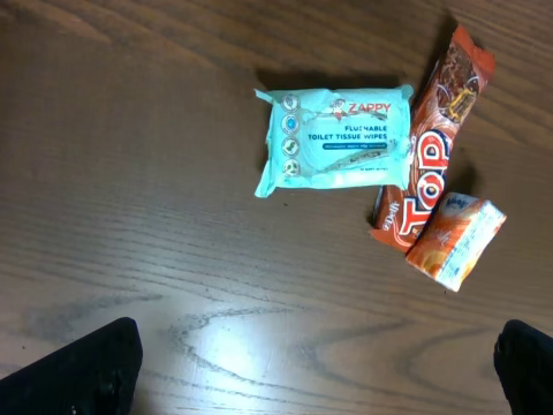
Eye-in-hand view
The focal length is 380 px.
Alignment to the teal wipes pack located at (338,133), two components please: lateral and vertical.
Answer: Right 1.6 centimeters, up 0.1 centimeters
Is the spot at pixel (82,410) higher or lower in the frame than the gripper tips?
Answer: Lower
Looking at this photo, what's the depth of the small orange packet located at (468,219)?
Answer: About 28.5 centimeters
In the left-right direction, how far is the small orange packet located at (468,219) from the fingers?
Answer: Right 11.6 centimeters
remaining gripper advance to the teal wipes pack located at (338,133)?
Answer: About 20.0 centimeters
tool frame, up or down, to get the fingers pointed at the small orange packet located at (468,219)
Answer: Down
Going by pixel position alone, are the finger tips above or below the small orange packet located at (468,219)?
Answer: Below
